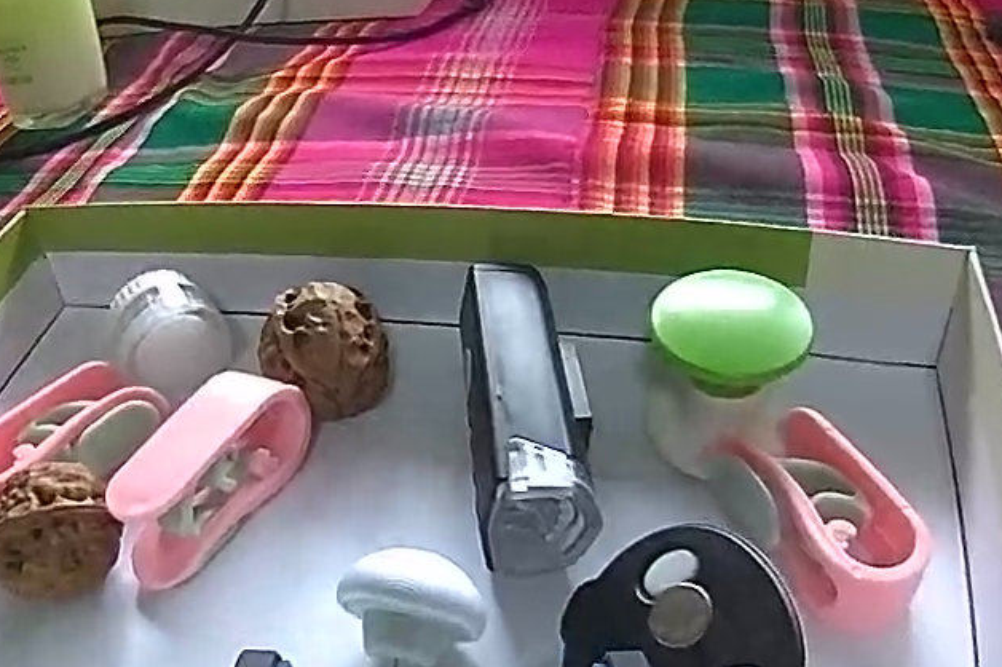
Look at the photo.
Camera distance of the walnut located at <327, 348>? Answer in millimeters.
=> 207 mm
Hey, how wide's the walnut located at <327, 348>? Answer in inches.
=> 1.3 in
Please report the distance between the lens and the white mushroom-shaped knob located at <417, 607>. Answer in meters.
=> 0.161 m
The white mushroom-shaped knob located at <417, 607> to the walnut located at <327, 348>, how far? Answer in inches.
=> 2.7 in
